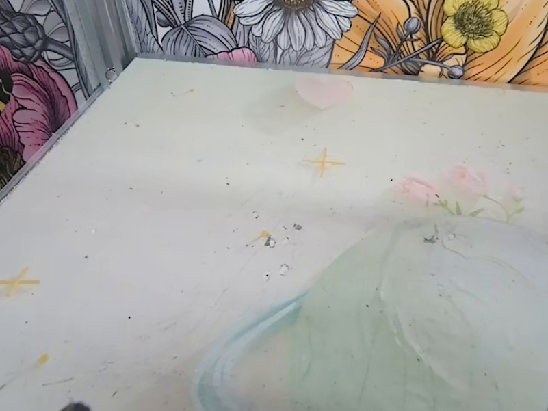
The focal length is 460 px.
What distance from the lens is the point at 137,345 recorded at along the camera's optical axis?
24.1 cm

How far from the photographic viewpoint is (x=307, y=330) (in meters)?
0.238

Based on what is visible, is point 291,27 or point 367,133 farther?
point 291,27

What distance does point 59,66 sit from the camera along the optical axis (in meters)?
0.444

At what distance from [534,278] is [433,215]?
0.068 meters

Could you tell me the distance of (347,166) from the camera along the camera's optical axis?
1.066ft

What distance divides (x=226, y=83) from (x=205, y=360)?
0.820ft

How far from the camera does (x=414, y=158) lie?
0.325m

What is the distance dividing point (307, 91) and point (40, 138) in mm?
242

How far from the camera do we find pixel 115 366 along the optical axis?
9.17 inches

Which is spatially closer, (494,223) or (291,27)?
(494,223)

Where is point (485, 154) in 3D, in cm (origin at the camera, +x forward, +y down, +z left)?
(32.5, -3.6, -15.8)

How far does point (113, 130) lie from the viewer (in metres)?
0.371

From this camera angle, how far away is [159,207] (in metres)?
0.307

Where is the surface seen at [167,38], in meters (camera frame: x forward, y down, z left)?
(0.487, -0.165, 0.109)

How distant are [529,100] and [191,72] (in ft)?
0.990

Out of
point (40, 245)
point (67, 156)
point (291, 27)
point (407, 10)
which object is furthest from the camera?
point (291, 27)

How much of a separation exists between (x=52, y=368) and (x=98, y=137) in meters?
0.180

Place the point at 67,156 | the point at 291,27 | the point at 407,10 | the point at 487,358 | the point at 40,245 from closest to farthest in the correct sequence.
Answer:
the point at 487,358 → the point at 40,245 → the point at 67,156 → the point at 407,10 → the point at 291,27

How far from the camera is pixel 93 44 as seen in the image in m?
0.467

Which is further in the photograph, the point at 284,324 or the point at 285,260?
the point at 285,260

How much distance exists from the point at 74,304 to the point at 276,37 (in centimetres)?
30.4

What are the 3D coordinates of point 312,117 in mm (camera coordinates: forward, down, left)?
(369, -68, -33)
